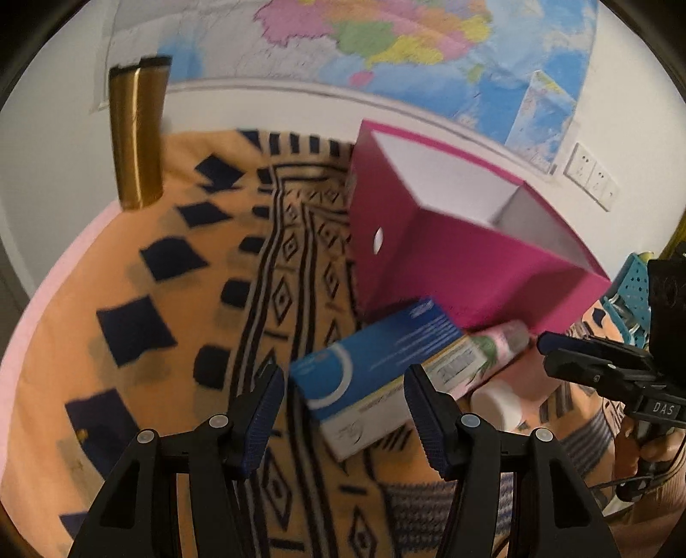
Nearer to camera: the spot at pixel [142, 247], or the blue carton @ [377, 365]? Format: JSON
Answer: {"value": "blue carton @ [377, 365]"}
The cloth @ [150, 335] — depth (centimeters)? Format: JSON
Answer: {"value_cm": 15.1}
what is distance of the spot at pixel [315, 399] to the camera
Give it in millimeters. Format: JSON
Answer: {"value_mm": 132}
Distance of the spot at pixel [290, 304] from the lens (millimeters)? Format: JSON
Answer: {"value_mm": 203}
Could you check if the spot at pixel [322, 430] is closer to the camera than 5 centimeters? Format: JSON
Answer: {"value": false}
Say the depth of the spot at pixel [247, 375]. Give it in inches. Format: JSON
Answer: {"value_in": 6.1}
